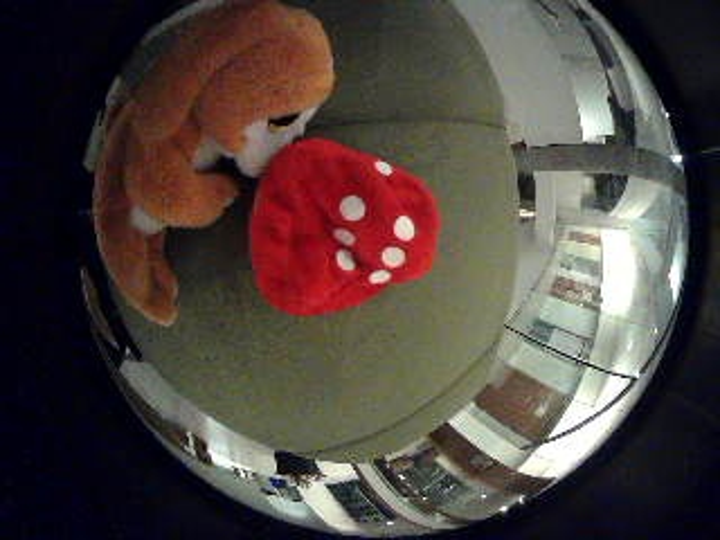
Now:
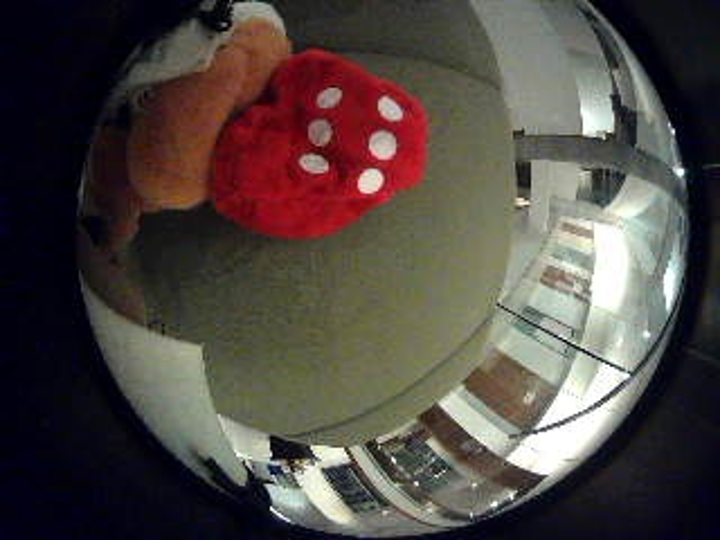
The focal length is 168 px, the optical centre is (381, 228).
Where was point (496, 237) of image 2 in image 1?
[500, 272]
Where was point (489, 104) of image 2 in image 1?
[494, 149]
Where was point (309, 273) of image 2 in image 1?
[337, 330]
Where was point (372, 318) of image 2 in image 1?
[388, 358]
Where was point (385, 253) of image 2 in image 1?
[401, 307]
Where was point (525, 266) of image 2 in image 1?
[533, 281]
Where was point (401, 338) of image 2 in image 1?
[413, 371]
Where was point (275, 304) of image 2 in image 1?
[308, 354]
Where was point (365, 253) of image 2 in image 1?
[384, 309]
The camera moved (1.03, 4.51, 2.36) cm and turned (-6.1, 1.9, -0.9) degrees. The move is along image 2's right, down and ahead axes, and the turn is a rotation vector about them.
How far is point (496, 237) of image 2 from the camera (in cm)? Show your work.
Same point in image 1: (500, 272)
Lens distortion: too large to triangulate
Estimated depth ~ 28.8 cm
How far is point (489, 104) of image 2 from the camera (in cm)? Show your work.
Same point in image 1: (494, 149)
Lens distortion: too large to triangulate
Estimated depth ~ 19.6 cm
